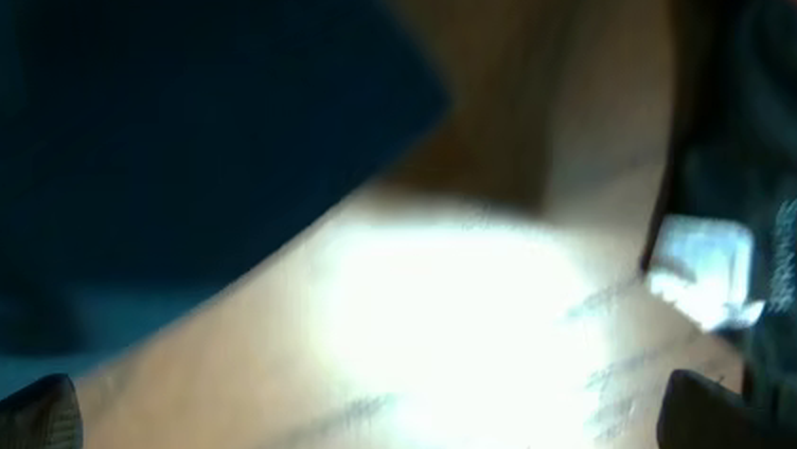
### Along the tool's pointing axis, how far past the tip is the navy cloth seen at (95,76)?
4.7 cm.

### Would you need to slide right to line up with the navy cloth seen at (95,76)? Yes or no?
No.

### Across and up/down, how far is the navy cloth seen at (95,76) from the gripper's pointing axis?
Left by 5.3 cm, then up by 4.3 cm.

